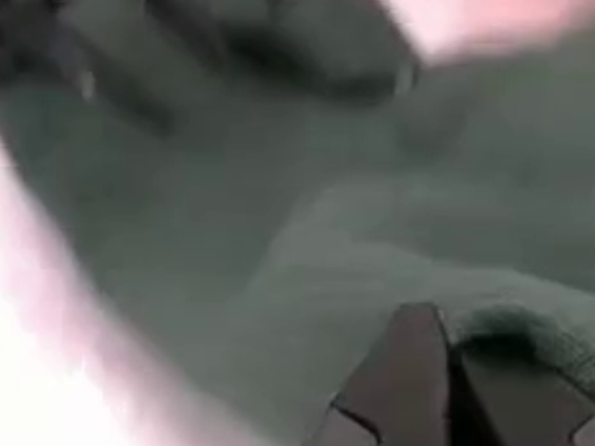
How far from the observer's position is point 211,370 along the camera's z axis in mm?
334

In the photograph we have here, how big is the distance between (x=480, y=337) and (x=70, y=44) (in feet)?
0.920

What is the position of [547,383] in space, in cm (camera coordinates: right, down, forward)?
(2.4, 1.5, 7.9)

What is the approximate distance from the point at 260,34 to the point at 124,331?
0.522ft

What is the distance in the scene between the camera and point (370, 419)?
0.237 feet

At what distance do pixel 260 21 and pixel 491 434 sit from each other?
14.44 inches

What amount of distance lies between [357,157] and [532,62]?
0.093 m

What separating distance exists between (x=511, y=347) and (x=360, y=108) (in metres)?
0.315

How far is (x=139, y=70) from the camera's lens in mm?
415

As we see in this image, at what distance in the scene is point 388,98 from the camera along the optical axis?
393mm

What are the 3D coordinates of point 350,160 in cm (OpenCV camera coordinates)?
(2.4, -2.9, 37.7)

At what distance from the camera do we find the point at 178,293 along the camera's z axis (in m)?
0.358

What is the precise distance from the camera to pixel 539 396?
0.076 m

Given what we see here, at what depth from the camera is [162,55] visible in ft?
1.373

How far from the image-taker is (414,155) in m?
0.369

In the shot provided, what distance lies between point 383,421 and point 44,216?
1.196 feet

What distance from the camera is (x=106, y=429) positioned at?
347 millimetres

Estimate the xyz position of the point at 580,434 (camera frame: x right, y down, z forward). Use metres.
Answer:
(0.024, 0.018, 0.068)
